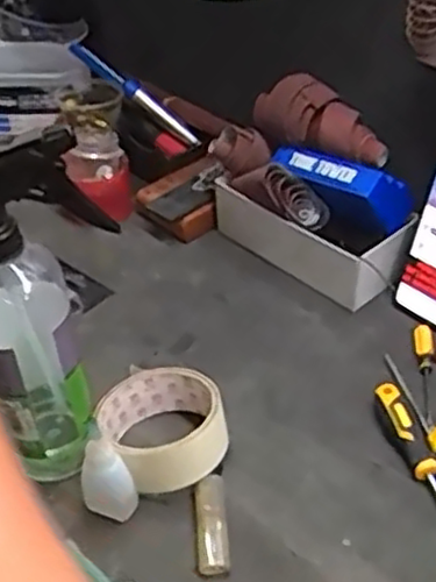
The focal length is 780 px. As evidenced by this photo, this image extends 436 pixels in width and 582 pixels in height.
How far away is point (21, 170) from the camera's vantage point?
0.428 meters

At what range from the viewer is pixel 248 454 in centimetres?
54.6

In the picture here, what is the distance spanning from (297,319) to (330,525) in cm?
20.0

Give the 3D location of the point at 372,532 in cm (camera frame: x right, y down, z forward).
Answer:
(10.0, 15.7, 49.3)

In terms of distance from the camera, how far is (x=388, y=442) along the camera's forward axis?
1.789 ft

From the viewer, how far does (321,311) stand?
2.184ft

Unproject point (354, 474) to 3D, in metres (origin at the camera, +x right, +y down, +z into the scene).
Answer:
(0.094, 0.127, 0.530)

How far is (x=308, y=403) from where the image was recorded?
1.914ft

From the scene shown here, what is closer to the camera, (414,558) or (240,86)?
(414,558)

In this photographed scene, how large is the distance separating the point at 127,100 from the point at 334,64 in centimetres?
21.5

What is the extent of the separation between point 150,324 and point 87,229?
0.520 ft

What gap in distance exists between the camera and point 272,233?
2.287ft

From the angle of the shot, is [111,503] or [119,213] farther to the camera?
[119,213]

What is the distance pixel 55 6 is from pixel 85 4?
44 mm

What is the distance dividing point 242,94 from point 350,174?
0.952ft

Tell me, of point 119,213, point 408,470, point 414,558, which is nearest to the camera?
point 414,558

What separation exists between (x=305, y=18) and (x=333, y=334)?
1.060 ft

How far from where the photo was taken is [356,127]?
0.657 metres

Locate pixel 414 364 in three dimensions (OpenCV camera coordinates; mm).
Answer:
(157, 59, 611)

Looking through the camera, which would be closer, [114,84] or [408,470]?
[408,470]

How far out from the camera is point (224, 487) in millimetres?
526

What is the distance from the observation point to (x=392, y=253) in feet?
2.180

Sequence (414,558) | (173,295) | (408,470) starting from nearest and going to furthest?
(414,558), (408,470), (173,295)
